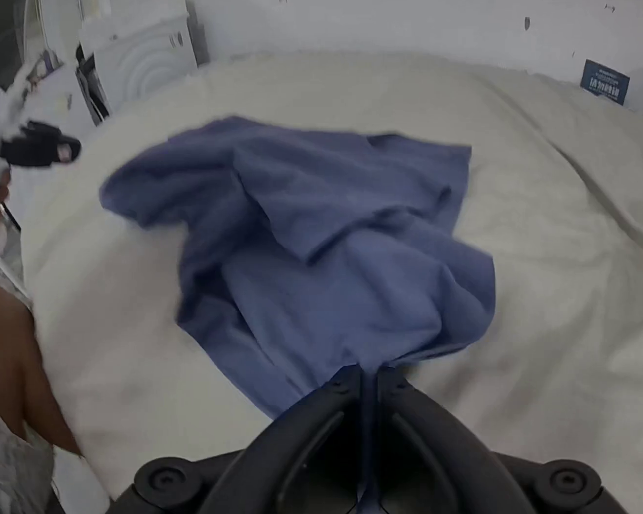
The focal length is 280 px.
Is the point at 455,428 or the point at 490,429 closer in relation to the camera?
the point at 455,428

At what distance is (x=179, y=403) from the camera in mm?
158

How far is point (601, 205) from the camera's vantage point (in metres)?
0.179

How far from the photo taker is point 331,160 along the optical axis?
24.1 centimetres

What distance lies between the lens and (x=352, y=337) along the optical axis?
15.4 cm

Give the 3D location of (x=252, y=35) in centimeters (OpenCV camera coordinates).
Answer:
(-39.1, -107.0, 106.3)

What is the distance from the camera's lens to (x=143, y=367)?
0.585 feet

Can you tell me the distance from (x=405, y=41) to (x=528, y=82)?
0.518 m

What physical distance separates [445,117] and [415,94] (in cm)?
10.6

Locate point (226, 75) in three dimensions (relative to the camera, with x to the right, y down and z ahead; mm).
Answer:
(-339, -587, 766)

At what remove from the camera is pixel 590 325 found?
124 millimetres

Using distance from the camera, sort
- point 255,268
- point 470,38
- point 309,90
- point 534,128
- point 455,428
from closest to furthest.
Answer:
1. point 455,428
2. point 255,268
3. point 534,128
4. point 309,90
5. point 470,38

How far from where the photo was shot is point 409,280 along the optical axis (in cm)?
16.1

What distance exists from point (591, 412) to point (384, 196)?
0.732ft

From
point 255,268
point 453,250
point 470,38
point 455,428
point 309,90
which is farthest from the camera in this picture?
point 470,38

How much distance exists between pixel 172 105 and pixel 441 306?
820 millimetres

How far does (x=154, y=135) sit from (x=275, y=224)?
1.613 ft

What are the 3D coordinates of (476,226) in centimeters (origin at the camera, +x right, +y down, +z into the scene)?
(12.5, -2.5, 20.0)

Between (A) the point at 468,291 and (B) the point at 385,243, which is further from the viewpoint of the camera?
(B) the point at 385,243

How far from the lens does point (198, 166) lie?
24.5 cm

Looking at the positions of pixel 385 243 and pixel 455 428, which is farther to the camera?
pixel 385 243

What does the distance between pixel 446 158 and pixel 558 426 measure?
0.843 ft

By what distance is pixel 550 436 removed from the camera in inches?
3.76
